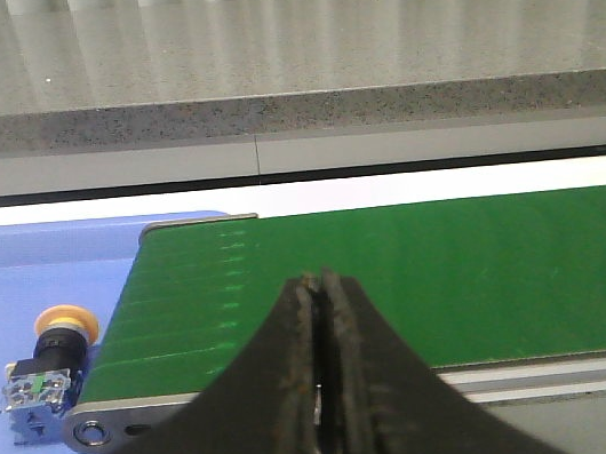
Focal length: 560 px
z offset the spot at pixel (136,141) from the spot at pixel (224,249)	20 cm
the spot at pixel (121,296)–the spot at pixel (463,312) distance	19 cm
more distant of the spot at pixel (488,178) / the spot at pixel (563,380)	the spot at pixel (488,178)
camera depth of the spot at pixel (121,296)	33 cm
